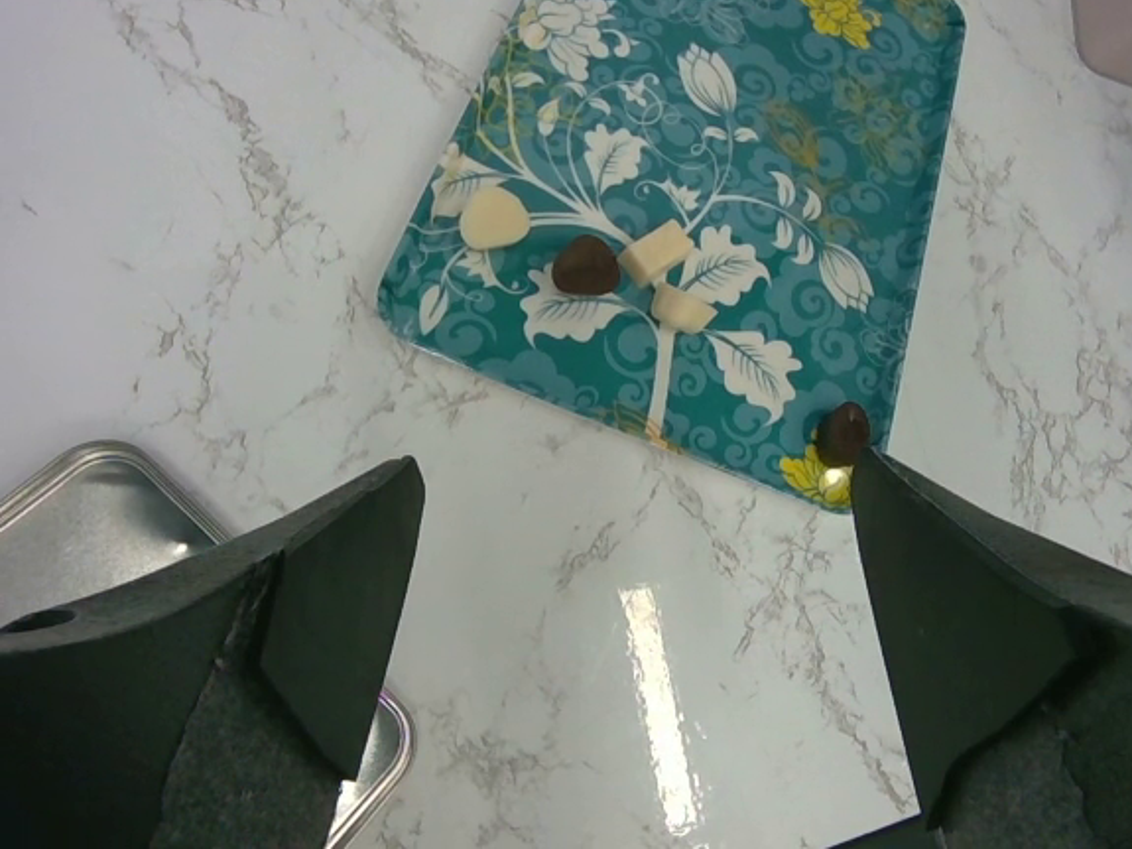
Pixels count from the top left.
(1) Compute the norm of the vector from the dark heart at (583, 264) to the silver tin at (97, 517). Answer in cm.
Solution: 22.9 centimetres
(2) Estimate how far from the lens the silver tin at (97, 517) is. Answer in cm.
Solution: 30.4 centimetres
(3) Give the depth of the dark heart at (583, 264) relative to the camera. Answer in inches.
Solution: 14.6 inches
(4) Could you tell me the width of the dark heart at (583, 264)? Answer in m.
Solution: 0.033 metres
